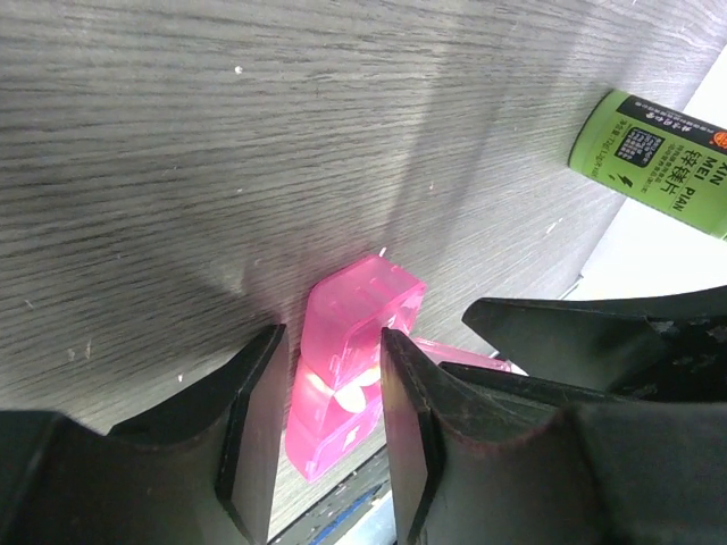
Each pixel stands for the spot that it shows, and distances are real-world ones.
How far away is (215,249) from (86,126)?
0.041m

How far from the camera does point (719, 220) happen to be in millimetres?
249

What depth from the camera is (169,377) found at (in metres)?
0.122

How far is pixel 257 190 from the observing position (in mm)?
109

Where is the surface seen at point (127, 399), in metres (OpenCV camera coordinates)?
(-0.056, 0.030, 0.114)

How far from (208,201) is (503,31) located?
110mm

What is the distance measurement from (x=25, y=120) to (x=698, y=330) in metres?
0.191

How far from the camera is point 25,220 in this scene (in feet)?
0.240

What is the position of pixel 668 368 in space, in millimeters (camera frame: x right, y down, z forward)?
(107, 34, 177)

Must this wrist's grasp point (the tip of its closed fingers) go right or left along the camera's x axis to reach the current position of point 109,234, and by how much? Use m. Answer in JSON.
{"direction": "left", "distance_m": 0.035}

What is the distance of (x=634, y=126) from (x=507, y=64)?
0.439 feet

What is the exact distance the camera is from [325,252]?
14.5 centimetres

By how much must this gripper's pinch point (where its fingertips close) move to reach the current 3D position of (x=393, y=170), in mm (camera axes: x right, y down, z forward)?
(20, -49, 0)

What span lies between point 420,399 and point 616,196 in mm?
506

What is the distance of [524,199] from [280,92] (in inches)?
7.91

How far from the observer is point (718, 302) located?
0.168 metres

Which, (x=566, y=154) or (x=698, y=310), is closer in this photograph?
(x=698, y=310)

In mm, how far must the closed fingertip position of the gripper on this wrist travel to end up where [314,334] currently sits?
5

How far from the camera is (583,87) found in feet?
0.794

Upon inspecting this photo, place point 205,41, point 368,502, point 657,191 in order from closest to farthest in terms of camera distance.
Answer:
point 205,41 < point 657,191 < point 368,502

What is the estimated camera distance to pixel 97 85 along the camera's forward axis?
71mm

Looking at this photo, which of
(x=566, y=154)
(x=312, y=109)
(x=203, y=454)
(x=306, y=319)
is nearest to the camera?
(x=203, y=454)

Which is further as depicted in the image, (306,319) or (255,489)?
(306,319)

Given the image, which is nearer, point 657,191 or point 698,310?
point 698,310

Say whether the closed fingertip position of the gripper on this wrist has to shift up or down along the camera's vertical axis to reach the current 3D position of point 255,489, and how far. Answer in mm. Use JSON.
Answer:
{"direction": "down", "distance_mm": 22}

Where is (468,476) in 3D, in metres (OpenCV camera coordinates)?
(0.010, 0.020, 0.049)

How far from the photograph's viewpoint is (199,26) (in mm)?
78
